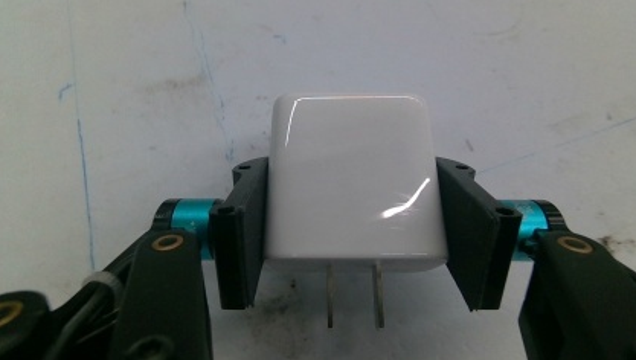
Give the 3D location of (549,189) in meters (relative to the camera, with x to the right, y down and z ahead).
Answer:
(0.090, 0.004, 0.127)

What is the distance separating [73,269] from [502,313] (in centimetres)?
14.3

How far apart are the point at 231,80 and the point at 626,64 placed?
185 millimetres

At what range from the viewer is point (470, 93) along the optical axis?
146mm

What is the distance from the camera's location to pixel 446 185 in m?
0.081

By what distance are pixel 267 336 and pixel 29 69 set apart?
0.504ft

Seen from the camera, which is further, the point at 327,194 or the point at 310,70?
the point at 310,70

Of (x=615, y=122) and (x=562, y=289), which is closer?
(x=562, y=289)

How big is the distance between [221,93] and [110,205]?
0.202ft

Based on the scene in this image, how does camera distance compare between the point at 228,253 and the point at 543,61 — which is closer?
the point at 228,253

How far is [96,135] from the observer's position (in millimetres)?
132

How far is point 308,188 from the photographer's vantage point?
79mm

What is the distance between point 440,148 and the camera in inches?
5.26

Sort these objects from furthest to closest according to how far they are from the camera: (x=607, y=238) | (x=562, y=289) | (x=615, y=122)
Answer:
1. (x=615, y=122)
2. (x=607, y=238)
3. (x=562, y=289)

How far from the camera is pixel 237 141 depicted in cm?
13.3

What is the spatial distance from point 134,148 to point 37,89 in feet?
0.183

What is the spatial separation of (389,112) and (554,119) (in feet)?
0.324

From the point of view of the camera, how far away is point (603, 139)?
137mm

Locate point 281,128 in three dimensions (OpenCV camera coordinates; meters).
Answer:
(-0.010, -0.013, 0.087)

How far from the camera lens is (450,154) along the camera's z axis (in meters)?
0.132

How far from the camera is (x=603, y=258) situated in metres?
0.061

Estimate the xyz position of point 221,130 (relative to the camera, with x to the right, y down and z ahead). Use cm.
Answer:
(-3.9, -2.0, 13.5)

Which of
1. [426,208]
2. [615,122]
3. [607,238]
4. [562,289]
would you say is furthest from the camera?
[615,122]
